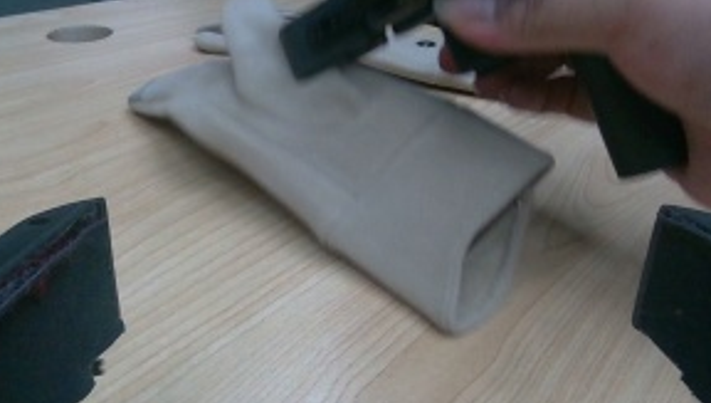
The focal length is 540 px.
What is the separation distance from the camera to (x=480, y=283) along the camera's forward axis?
0.198 m

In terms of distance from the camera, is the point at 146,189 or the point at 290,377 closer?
the point at 290,377

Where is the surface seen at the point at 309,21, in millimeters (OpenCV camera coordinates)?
(-19, -73, 217)

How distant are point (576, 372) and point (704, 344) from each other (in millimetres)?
101

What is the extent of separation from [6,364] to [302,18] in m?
0.184

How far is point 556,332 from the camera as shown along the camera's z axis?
0.609 ft

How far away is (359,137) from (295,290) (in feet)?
0.217

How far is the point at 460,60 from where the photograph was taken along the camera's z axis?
0.198 metres

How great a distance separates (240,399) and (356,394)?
34 millimetres

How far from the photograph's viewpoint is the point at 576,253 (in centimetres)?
22.5

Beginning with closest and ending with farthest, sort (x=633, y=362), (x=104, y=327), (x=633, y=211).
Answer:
(x=104, y=327), (x=633, y=362), (x=633, y=211)

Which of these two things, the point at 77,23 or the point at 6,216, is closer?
the point at 6,216

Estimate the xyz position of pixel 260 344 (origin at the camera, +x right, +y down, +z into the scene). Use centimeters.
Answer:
(-3.1, 4.6, 16.9)

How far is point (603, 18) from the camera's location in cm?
15.3

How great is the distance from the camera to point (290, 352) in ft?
0.550

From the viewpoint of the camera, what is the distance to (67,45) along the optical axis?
39.6 cm

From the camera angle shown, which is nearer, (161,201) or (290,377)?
(290,377)

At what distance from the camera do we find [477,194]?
0.195 m

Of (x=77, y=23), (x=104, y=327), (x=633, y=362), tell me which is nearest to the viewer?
(x=104, y=327)

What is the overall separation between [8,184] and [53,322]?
0.201 m

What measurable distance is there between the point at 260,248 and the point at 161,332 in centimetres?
5.4

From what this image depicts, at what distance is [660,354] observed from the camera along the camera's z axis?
180mm

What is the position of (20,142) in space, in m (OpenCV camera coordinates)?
(-0.173, -0.031, 0.266)
